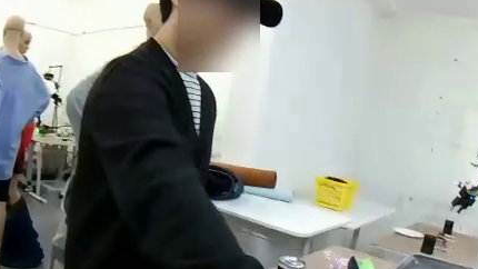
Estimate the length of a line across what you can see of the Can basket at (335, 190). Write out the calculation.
Actual size: about 25.7 cm
Edges: (316, 193), (355, 193)
Size in the image = 355 - 316 = 39 px
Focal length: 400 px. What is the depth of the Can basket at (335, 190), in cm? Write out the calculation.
Distance = focal length * actual size / size in the image = 400 * 25.7 / 39 = 263.6 cm
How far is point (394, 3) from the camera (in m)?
2.773
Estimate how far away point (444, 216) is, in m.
2.828
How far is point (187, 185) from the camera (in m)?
0.502
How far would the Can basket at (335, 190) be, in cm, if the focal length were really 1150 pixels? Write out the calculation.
Distance = focal length * actual size / size in the image = 1150 * 25.7 / 39 = 757.8 cm
